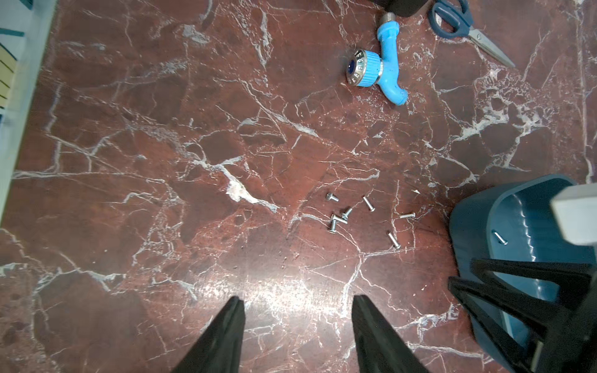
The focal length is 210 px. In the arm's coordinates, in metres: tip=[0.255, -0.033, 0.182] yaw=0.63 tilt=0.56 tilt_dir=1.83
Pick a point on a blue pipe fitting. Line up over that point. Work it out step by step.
Blue pipe fitting: pixel (370, 70)
Spot straight below the gripper: (268, 236)
Gap right in the image ~ 0.118 m
Gap up in the image ~ 0.189 m
Image right, in the arm's axes = (cos(yaw), sin(yaw)) = (cos(0.63), sin(0.63)) = (0.808, 0.589)
Image up, in the arm's axes = (-sin(yaw), cos(yaw)) = (-0.589, 0.808)
Move = gap right * image right + gap up * image up = 0.118 * (0.808, 0.589) + 0.189 * (-0.589, 0.808) = (-0.016, 0.222) m
New position = tip + move = (0.255, -0.033) + (-0.016, 0.222) = (0.239, 0.189) m
Length of the move = sqrt((-0.016)**2 + 0.222**2) = 0.223 m
Lined up already (within 0.02 m)? 0.223 >= 0.02, so no
